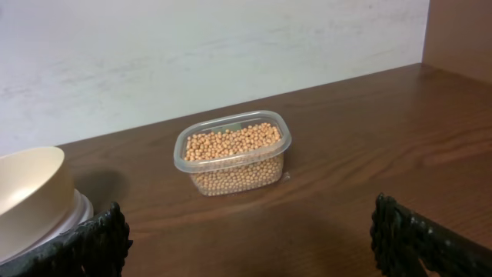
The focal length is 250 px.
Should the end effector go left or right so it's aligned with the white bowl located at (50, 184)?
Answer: I'd say left.
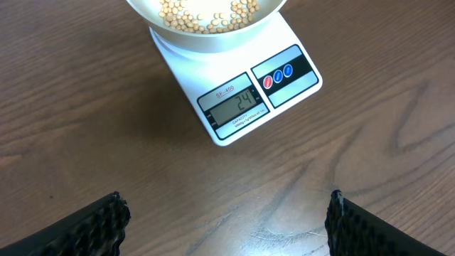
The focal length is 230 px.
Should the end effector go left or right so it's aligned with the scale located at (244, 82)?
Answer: I'd say right.
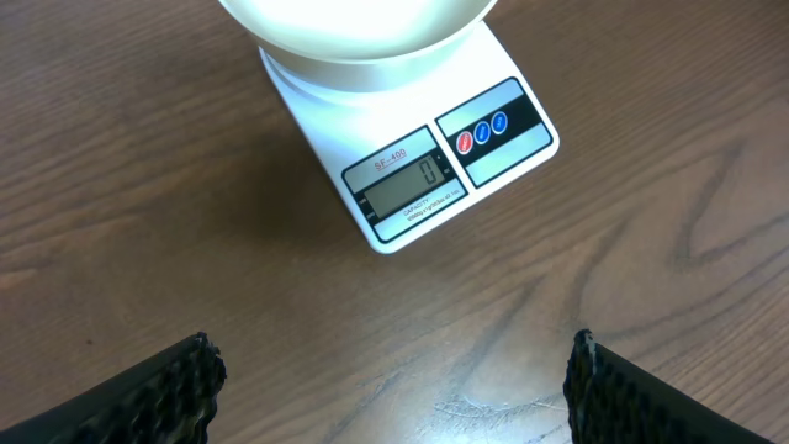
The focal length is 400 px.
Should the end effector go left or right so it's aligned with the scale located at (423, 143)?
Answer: I'd say right.
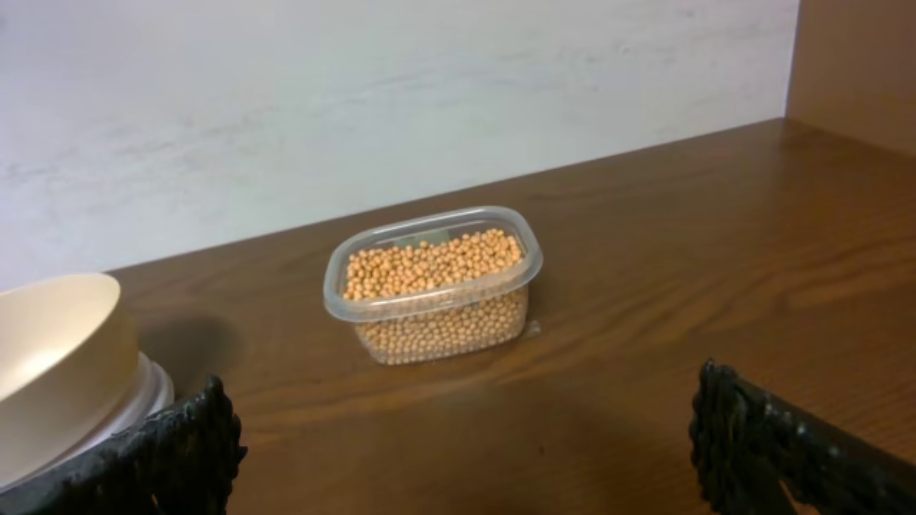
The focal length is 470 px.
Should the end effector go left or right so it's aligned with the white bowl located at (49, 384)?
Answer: I'd say left.
